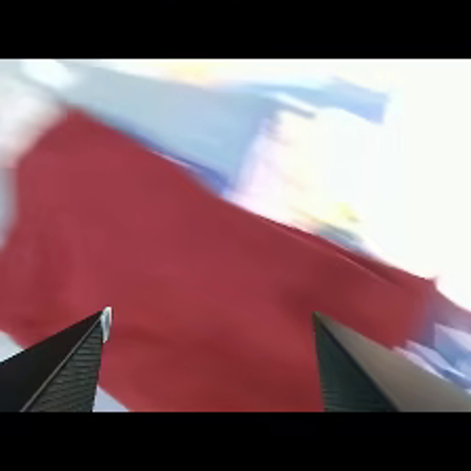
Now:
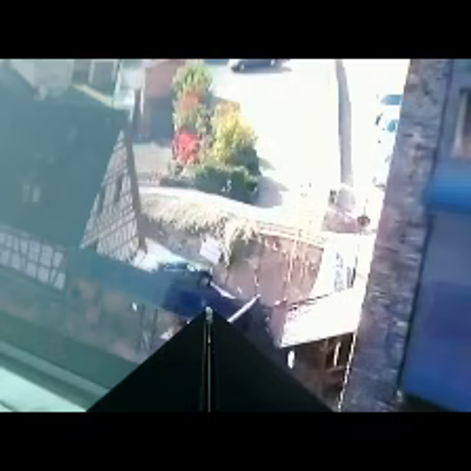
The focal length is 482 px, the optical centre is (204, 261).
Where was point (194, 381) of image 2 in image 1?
on the gripper
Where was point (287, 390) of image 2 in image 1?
on the gripper
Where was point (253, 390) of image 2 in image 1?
on the gripper
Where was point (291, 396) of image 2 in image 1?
on the gripper
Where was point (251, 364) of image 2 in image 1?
on the gripper
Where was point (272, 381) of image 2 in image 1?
on the gripper
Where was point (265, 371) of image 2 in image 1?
on the gripper
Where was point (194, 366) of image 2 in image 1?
on the gripper
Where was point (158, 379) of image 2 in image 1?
on the gripper
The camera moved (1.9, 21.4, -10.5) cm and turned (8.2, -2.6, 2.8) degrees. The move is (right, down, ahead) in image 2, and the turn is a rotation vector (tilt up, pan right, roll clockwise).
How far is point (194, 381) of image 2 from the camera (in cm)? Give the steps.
Same point in image 1: it moves with the camera, so can't triangulate
Depth ~ 14.5 cm
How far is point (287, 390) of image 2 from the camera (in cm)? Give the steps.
Same point in image 1: it moves with the camera, so can't triangulate
Depth ~ 13.3 cm
